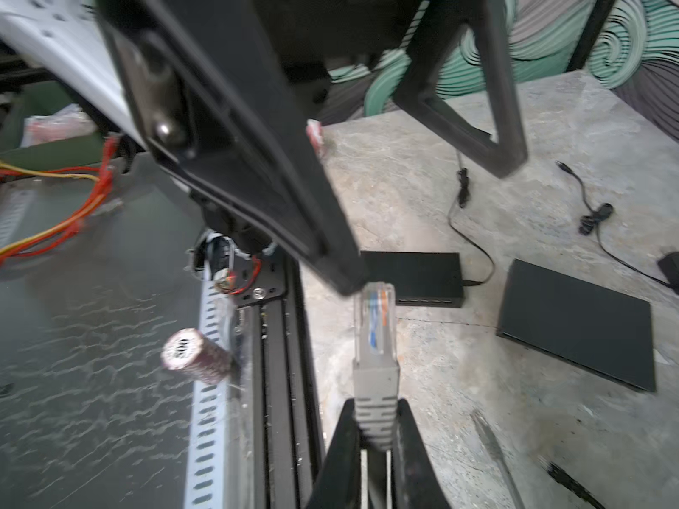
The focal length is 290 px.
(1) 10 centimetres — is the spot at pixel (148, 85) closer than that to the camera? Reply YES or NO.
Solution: YES.
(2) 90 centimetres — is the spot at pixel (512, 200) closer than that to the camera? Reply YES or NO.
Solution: YES.
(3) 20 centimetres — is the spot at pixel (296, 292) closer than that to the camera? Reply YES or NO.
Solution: NO.
